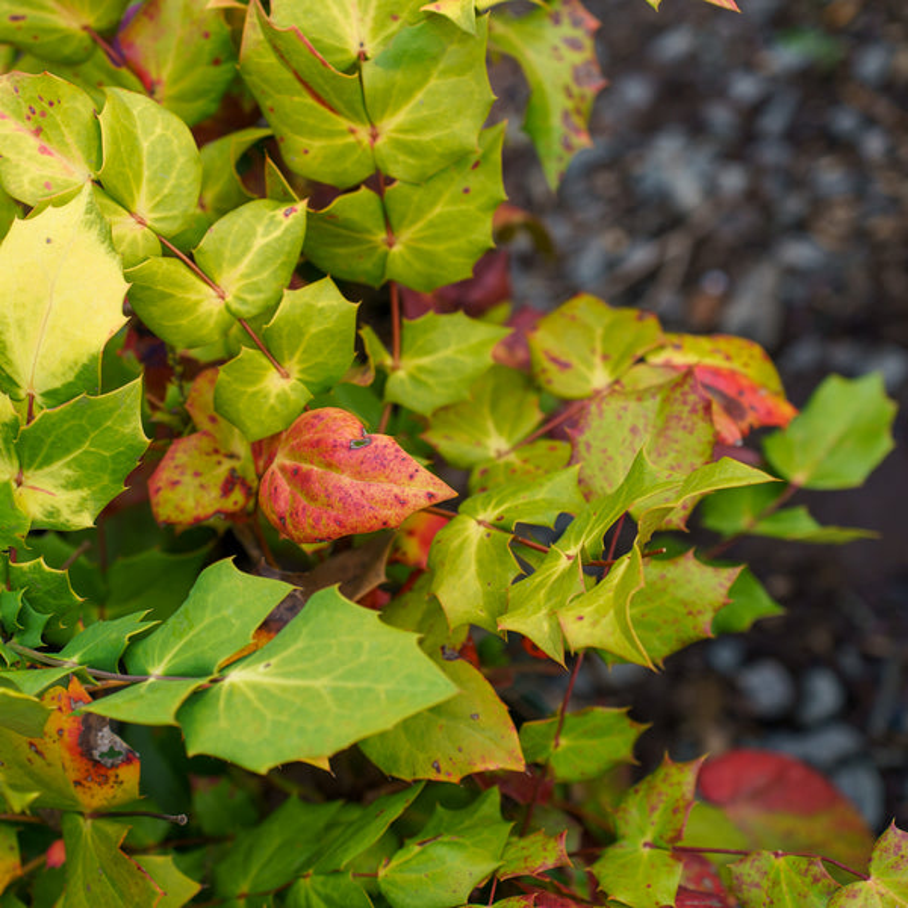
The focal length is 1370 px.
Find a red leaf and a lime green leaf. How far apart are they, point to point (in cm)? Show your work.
Red leaf: pixel (342, 480), depth ≈ 33.4 cm
Lime green leaf: pixel (315, 689), depth ≈ 30.9 cm
Gap in the image plane ≈ 4.7 cm
Depth gap = 33.4 - 30.9 = 2.5 cm
Straight-line distance = √(gap in the image plane² + depth gap²) = √(4.7² + 2.5²) = 5.3 cm
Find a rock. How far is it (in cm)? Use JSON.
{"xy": [819, 696], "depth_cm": 62.0}
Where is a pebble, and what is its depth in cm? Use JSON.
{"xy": [766, 687], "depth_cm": 63.0}
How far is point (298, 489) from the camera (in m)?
0.34
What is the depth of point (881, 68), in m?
0.78
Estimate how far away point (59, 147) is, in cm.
34.6
